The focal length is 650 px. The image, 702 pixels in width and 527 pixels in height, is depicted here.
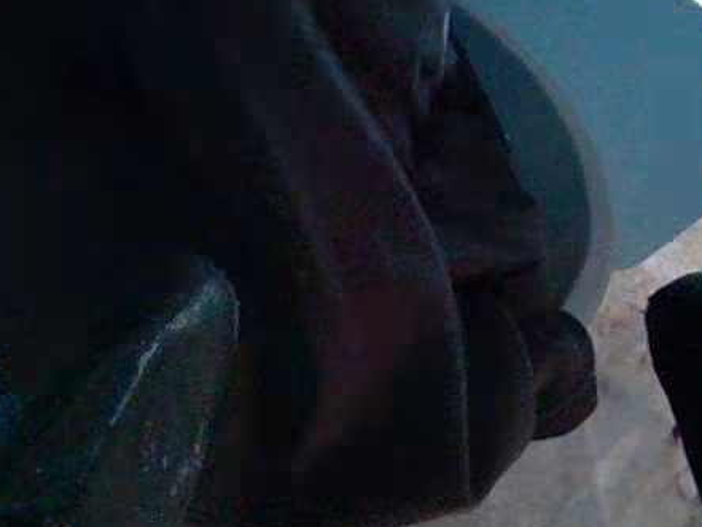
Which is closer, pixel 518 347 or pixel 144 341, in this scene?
pixel 144 341

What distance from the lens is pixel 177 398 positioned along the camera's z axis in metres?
0.08

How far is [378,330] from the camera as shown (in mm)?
149

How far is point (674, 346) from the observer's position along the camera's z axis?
0.09 metres

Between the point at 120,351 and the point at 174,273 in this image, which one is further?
the point at 174,273

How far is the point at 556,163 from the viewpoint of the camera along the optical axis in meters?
0.33

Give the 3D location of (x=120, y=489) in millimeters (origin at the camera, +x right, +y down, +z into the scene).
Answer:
(-22, 22, 63)

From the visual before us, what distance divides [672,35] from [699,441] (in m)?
0.36

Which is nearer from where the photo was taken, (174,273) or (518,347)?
(174,273)

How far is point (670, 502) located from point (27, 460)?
1034 millimetres

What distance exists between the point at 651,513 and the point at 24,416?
3.289 feet

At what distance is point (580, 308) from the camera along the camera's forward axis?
250mm

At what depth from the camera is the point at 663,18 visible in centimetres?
37.1

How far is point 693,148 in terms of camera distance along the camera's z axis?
1.292 ft

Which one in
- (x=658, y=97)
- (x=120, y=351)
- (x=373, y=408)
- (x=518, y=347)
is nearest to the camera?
(x=120, y=351)

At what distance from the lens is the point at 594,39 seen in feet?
1.28

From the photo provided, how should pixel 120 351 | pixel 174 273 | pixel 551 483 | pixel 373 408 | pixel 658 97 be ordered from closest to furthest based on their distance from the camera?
pixel 120 351, pixel 174 273, pixel 373 408, pixel 658 97, pixel 551 483

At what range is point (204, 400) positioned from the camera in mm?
90

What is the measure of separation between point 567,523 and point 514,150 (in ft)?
2.19

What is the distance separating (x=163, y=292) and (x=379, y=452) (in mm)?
83

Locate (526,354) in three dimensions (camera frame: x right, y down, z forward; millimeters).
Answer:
(53, 27, 188)

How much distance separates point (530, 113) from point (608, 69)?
8.1cm

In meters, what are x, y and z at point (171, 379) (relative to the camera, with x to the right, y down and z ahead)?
(-0.021, 0.014, 0.076)
